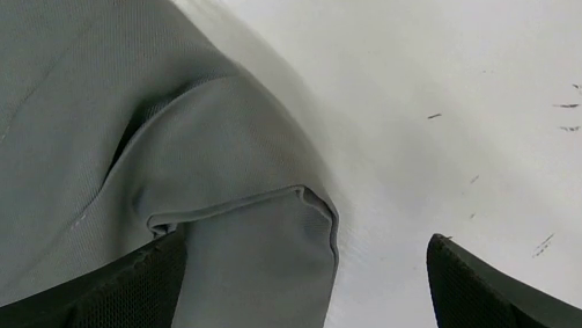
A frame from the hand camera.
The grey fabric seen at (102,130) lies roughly 93 millimeters from the fingertips.
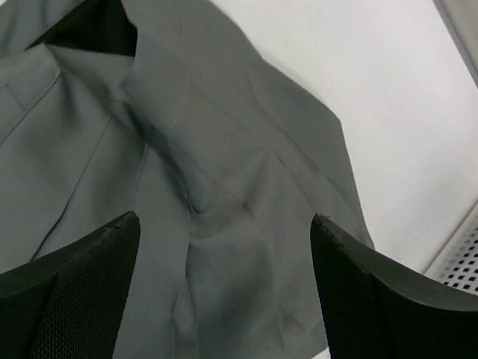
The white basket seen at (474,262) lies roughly 366 millimeters from the fingertips.
